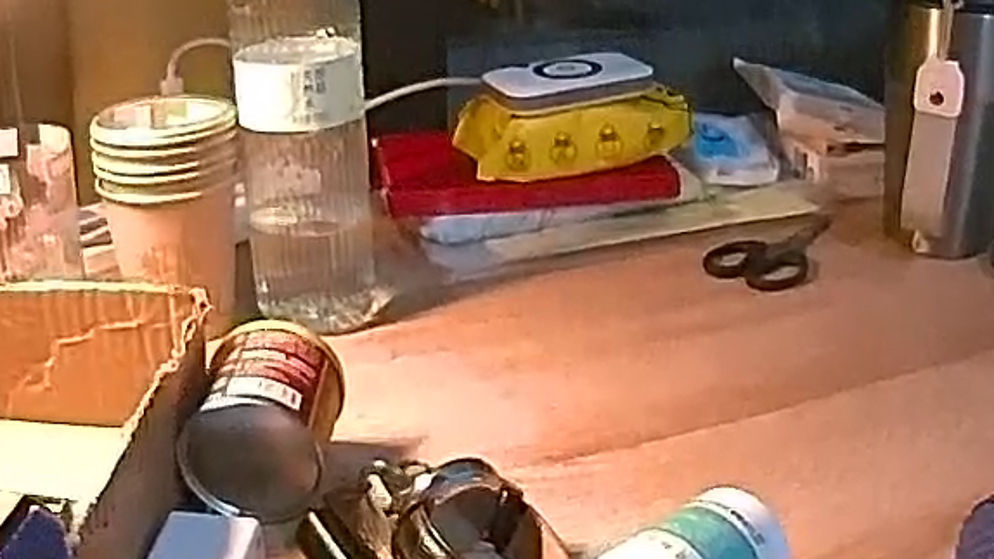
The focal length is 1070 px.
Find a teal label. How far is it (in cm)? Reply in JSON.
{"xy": [724, 547], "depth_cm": 30.6}
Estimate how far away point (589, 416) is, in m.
0.456
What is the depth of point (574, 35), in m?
0.861
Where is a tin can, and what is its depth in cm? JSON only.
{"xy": [253, 445], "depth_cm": 37.0}
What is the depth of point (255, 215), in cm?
51.7
